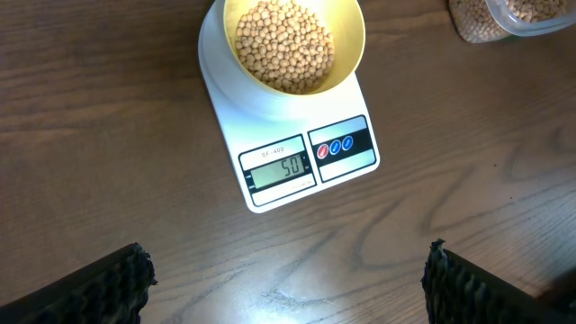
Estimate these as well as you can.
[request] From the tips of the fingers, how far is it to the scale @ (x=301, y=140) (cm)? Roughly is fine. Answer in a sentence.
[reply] From the end effector fingertips to the scale @ (x=301, y=140) it is 21 cm.
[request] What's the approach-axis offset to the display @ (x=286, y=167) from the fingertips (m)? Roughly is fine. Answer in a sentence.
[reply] To be level with the display @ (x=286, y=167), the gripper must still advance 0.19 m.
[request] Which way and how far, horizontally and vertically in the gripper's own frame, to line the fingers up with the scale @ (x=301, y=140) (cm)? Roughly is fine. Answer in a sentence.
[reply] The gripper should go 1 cm to the right and 4 cm down.
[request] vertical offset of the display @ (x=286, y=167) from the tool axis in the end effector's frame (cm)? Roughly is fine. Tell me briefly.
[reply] Move 6 cm down.
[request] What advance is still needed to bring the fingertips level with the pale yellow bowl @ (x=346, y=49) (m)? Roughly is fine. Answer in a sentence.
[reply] In the gripper's forward direction, the gap from the tips to the pale yellow bowl @ (x=346, y=49) measures 0.21 m.
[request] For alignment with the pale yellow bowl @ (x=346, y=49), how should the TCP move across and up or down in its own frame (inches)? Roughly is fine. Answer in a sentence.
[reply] Move the gripper 2 in to the right and 2 in up.
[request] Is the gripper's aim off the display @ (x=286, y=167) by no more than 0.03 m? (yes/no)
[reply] No.
